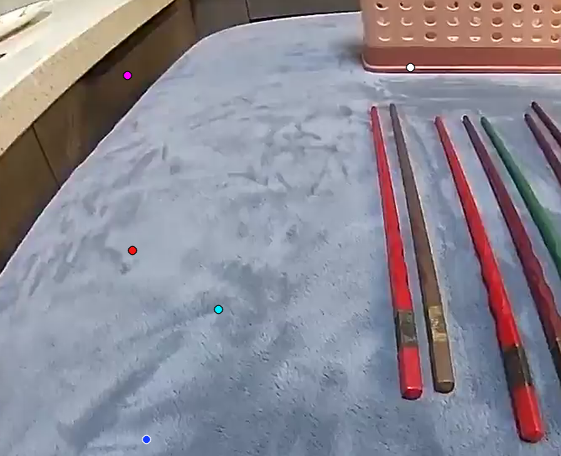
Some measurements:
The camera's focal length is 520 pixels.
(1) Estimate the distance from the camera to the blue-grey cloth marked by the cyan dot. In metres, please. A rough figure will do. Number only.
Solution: 0.23
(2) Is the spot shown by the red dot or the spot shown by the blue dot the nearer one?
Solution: spot shown by the blue dot
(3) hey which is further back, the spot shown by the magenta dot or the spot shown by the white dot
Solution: spot shown by the magenta dot
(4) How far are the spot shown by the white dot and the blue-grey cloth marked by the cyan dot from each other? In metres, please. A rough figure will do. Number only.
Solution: 0.29
